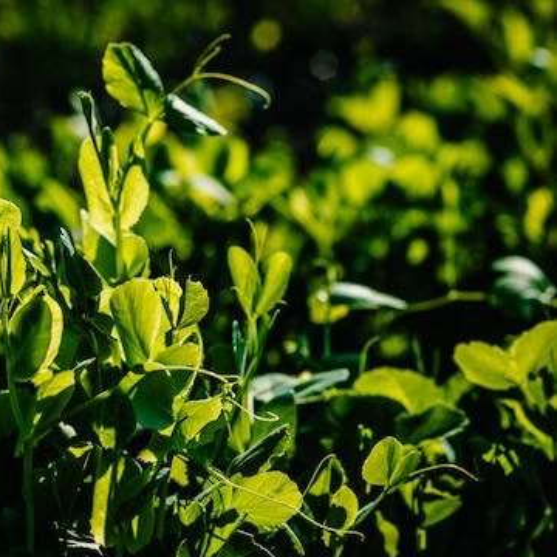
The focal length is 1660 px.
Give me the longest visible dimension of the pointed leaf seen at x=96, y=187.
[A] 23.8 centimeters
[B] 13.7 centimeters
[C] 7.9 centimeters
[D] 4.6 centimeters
D
